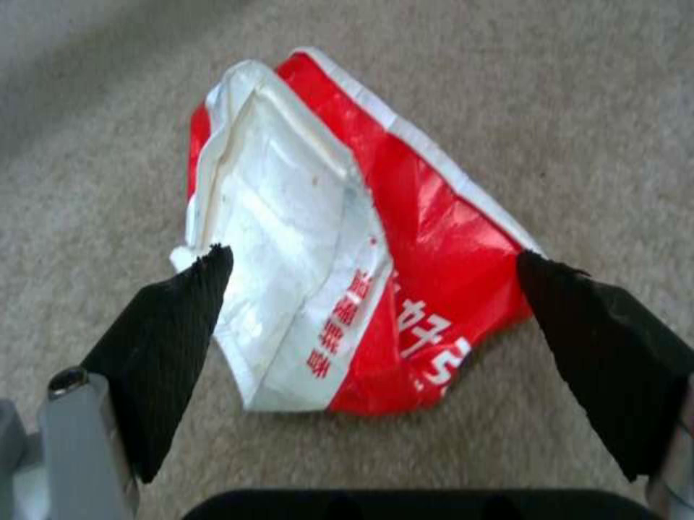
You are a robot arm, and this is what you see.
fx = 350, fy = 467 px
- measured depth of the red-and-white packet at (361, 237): 4.6 inches
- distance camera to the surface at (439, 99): 7.5 inches
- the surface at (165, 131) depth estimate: 8.0 inches
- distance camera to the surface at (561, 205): 6.1 inches
